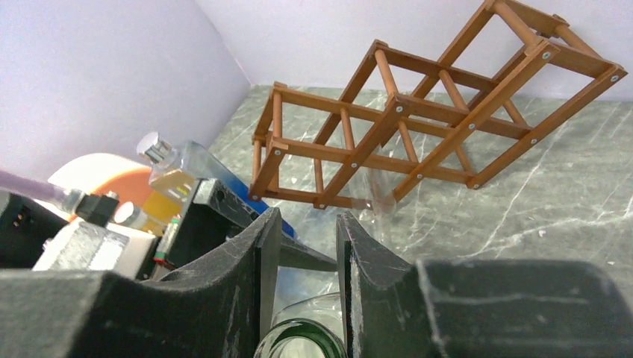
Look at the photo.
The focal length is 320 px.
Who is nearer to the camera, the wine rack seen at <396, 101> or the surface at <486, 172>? wine rack seen at <396, 101>
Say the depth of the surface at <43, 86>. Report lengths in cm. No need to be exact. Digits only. 60
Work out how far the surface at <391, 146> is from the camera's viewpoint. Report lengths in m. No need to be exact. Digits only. 0.63
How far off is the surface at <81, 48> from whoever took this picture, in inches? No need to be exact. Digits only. 25
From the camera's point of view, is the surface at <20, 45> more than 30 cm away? Yes
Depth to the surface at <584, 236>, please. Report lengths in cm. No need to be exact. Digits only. 42
